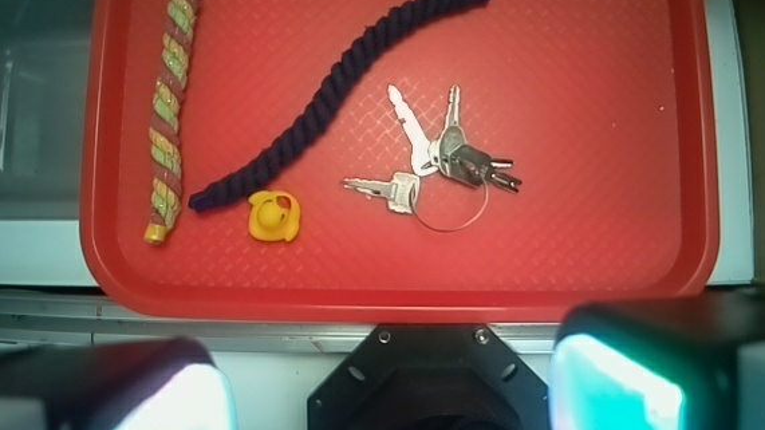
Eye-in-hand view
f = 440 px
Suppose two copies of the red tray near column 619, row 245 slid sideways at the same speed in opposite directions. Which way, left or right, is the one that exits the photo last going? left
If you covered the half of the photo that doesn't show the part of the red tray near column 619, row 245, which half would stay visible, right or left? right
